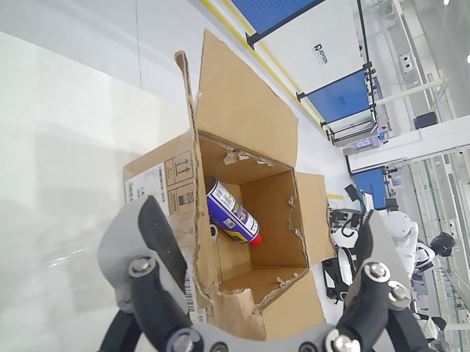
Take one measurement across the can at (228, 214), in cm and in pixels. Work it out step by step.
True span ≈ 6.7 cm
Opposite edges: (216, 226), (240, 203)
Span in the image = sqrt((240 - 216)^2 + (226 - 203)^2) = 33 px
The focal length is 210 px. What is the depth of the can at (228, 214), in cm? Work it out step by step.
Depth = focal length * true span / span in the image = 210 * 6.7 / 33 = 42.6 cm
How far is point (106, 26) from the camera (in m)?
0.935
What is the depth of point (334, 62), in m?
2.803
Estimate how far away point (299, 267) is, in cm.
47.7
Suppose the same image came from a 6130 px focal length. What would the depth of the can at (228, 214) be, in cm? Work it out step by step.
Depth = focal length * true span / span in the image = 6130 * 6.7 / 33 = 1244.6 cm
